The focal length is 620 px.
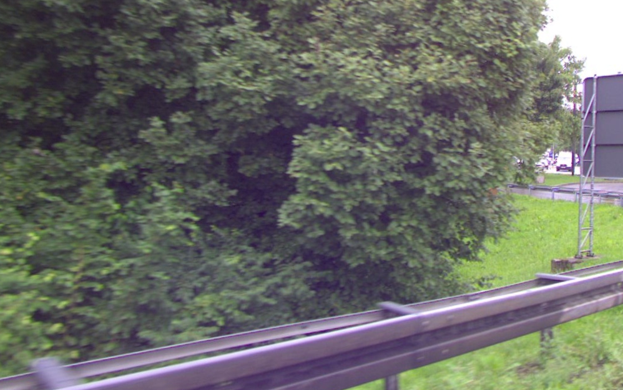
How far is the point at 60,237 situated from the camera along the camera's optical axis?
6.42 metres

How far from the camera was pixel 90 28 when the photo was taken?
7.18 meters

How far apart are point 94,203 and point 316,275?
3.00m

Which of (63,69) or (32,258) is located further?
(63,69)

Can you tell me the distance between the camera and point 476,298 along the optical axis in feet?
50.5

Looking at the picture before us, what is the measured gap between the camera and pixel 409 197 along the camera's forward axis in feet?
23.7

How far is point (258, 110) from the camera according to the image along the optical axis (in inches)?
284

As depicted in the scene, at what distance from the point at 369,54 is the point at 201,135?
246cm

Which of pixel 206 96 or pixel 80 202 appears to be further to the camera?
pixel 80 202

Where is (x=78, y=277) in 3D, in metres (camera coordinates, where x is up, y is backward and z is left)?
(-0.80, -6.45, 2.37)

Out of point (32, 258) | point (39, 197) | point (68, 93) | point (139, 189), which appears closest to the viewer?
point (32, 258)

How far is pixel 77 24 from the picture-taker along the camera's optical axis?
7101 millimetres

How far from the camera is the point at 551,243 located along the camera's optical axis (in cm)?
2120

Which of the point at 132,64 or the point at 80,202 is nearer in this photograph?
the point at 132,64

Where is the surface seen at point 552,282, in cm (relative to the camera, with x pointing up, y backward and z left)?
(-154, -1113, -439)

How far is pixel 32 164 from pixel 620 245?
1390 centimetres

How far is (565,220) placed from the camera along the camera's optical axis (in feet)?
82.0

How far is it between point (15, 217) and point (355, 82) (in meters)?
3.99

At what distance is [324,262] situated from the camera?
883cm

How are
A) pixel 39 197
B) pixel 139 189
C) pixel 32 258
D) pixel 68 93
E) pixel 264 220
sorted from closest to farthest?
1. pixel 32 258
2. pixel 39 197
3. pixel 139 189
4. pixel 264 220
5. pixel 68 93

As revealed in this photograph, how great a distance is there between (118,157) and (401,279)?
165 inches

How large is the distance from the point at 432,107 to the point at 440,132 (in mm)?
314

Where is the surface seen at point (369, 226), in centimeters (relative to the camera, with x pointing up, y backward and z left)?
(-36, -740, -70)
